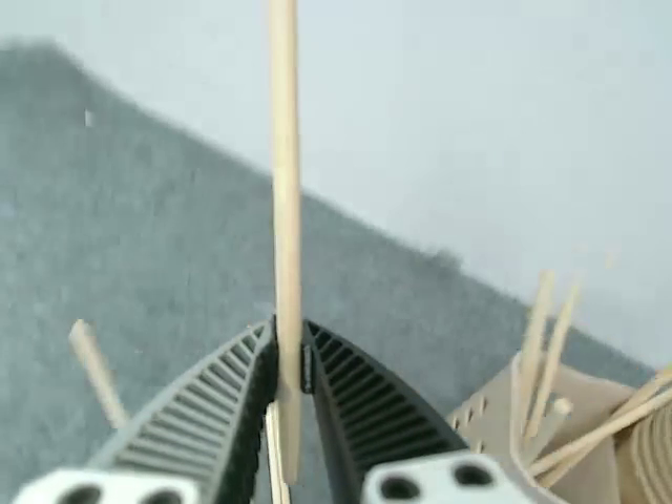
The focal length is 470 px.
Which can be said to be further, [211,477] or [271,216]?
[271,216]

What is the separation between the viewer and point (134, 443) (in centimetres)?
8.3

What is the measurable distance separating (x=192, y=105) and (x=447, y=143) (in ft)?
0.876

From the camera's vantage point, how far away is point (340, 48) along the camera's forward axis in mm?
412

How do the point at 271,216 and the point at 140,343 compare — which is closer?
the point at 140,343

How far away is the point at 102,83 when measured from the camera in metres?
0.476

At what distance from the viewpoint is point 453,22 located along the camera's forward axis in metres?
0.366

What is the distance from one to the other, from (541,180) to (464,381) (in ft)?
0.631

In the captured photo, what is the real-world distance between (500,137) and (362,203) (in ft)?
0.486

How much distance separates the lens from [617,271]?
18.48 inches

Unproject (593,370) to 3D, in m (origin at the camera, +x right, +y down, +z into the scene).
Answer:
(0.269, 0.122, 0.495)

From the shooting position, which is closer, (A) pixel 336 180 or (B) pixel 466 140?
(B) pixel 466 140

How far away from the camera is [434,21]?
370mm

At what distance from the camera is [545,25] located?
0.345 metres

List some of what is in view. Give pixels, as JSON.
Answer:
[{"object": "held chopstick", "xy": [284, 201]}]

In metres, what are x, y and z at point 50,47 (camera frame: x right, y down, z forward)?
(-0.289, -0.208, 0.482)

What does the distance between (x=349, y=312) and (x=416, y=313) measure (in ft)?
0.217

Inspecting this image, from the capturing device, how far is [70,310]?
341 millimetres
